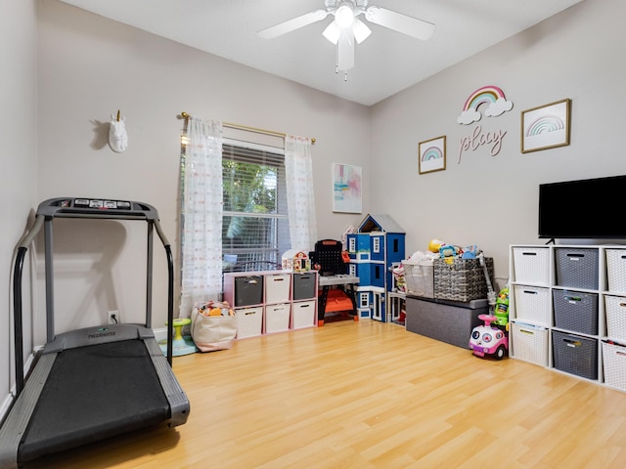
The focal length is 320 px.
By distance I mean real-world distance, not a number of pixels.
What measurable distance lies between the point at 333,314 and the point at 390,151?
2.24 metres

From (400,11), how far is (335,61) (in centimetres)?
90

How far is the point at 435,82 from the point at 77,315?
13.8 feet

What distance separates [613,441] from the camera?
1513mm

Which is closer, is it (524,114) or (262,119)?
(524,114)

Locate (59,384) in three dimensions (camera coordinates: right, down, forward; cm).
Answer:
(-134, 79, 168)

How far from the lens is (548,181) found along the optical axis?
2707mm

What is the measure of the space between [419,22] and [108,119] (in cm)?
258

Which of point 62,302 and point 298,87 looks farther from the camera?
point 298,87

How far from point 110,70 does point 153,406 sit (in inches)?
108

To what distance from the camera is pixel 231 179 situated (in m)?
3.43

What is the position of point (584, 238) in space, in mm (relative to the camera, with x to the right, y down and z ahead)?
(2032, 33, 2389)

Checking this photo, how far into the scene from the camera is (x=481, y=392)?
2.00 meters

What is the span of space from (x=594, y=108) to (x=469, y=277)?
1.61 m

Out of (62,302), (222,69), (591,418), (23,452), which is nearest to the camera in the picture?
(23,452)

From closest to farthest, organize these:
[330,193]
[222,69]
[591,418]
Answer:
[591,418]
[222,69]
[330,193]

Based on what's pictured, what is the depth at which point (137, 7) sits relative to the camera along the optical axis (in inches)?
103

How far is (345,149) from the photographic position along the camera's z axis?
4.28 metres

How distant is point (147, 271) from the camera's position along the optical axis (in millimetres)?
2711

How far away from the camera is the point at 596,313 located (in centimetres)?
216

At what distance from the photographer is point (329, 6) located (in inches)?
90.4

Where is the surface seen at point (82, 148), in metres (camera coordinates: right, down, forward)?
(-1.90, -0.71, 2.63)

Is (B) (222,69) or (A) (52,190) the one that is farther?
(B) (222,69)
